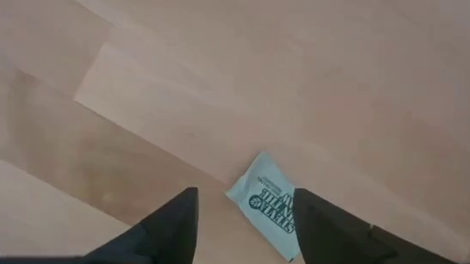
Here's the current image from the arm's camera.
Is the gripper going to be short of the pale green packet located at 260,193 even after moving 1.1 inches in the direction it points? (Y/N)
Y
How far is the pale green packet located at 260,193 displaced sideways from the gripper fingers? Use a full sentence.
The left/right gap between the gripper fingers and the pale green packet located at 260,193 measures 0.5 inches to the right.
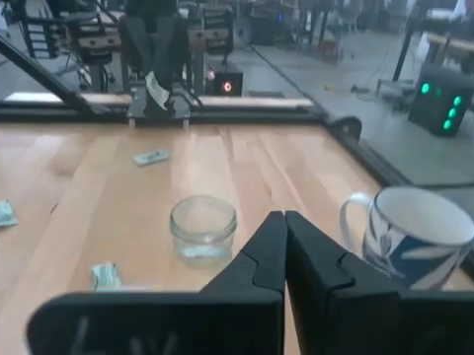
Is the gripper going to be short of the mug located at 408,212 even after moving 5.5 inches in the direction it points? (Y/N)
Y
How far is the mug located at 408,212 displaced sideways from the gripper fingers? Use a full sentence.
The left/right gap between the gripper fingers and the mug located at 408,212 measures 5.3 inches to the right.
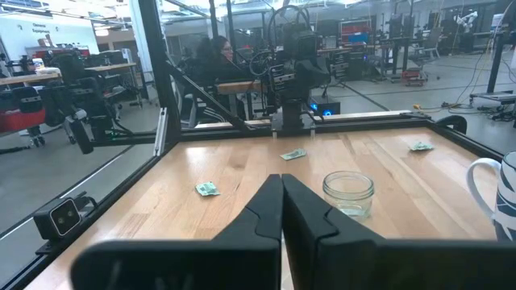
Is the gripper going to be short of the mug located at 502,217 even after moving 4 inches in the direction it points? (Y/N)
Y
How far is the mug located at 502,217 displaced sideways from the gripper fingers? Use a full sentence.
The left/right gap between the gripper fingers and the mug located at 502,217 measures 10.3 inches to the right.
